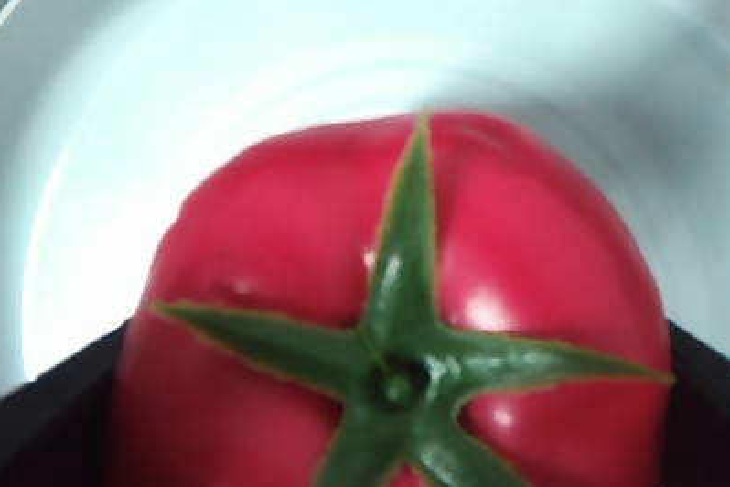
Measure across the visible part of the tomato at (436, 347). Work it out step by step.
True size ≈ 6.2 cm
Edge pixels: (125, 347), (666, 347)
Apparent size = 666 − 125 = 541 px
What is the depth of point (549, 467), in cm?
8.4
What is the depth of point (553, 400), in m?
0.08
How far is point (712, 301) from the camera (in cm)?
14.8
